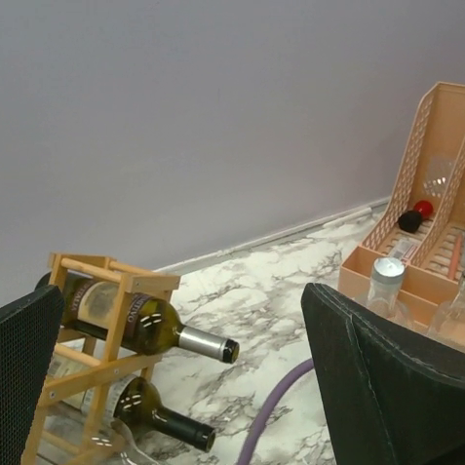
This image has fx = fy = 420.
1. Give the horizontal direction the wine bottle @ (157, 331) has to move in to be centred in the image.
Right.
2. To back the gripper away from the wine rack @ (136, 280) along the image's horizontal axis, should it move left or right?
Right.
